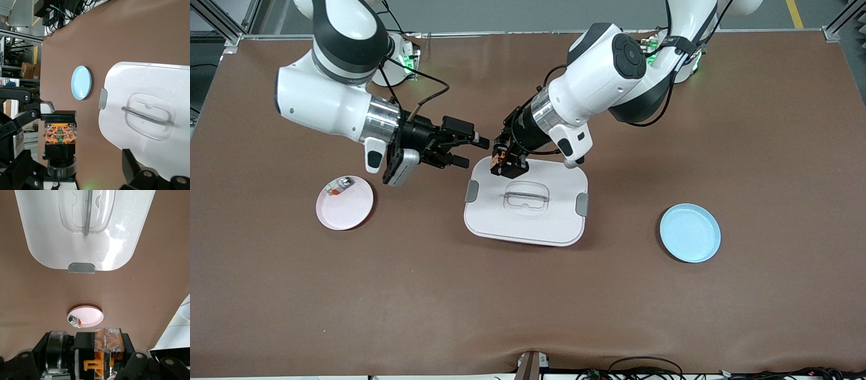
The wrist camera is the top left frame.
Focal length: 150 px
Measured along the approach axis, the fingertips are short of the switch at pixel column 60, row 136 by 0.012 m.
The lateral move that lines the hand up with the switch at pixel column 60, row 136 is 0.019 m to the left.
